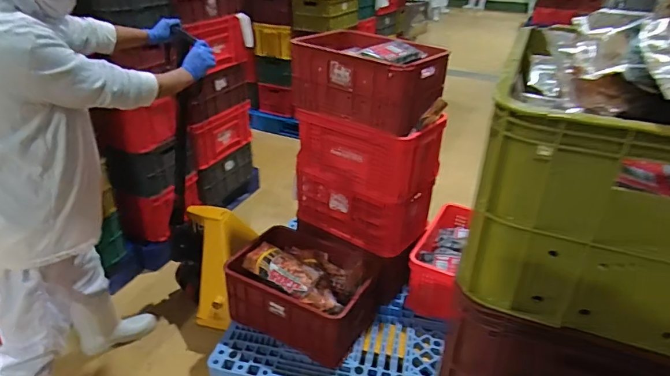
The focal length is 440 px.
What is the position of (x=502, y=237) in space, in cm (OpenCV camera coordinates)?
(18.0, 5.3, 47.7)

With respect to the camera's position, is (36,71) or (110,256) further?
(110,256)

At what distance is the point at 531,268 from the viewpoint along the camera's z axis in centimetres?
47.7

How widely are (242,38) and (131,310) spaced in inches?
57.52

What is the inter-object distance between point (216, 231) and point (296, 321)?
20.56 inches

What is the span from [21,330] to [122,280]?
81.7 centimetres

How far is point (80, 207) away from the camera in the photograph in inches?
48.00

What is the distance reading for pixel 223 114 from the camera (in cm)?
239.2

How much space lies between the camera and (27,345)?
47.56 inches

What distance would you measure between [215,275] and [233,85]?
1.094 meters

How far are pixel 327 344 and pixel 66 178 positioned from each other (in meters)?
0.944

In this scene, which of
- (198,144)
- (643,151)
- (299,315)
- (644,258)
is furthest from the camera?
(198,144)

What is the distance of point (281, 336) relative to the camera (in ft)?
5.214

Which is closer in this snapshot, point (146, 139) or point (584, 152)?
point (584, 152)

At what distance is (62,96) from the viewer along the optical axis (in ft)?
3.530

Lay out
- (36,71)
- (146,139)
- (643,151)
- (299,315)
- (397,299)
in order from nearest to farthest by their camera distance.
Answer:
(643,151)
(36,71)
(299,315)
(397,299)
(146,139)

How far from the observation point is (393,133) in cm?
147.9

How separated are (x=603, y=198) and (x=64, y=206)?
1226 millimetres

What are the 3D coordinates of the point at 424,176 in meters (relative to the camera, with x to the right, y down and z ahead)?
(0.332, -0.044, 1.644)

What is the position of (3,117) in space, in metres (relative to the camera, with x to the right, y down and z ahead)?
(-0.774, -0.165, 1.037)

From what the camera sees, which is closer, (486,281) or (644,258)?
(644,258)

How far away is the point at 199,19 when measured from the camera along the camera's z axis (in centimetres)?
219.3

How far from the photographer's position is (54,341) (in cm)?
125.5
